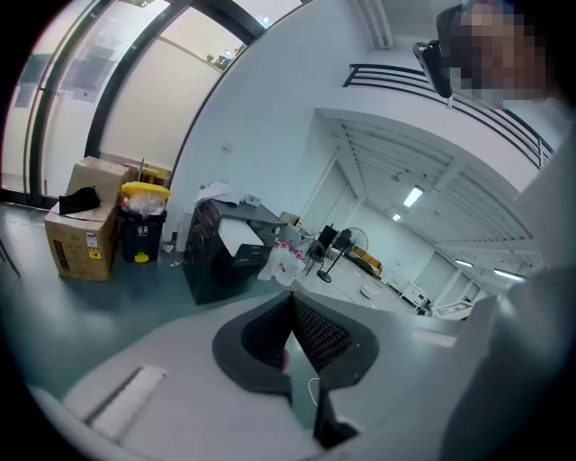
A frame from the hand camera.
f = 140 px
| closer: the spot at pixel (x=389, y=226) or the spot at pixel (x=336, y=132) | the spot at pixel (x=336, y=132) |
| closer: the spot at pixel (x=409, y=298) or the spot at pixel (x=324, y=166) | the spot at pixel (x=324, y=166) |
| closer: the spot at pixel (x=414, y=266) or the spot at pixel (x=382, y=135) | the spot at pixel (x=382, y=135) |
| camera range to the spot at pixel (x=292, y=167) | 195 centimetres |
| Distance (the spot at pixel (x=389, y=226), the spot at pixel (x=409, y=298)) | 339 centimetres |
| true distance the spot at pixel (x=336, y=132) to the spot at pixel (x=324, y=166) | 67 centimetres |
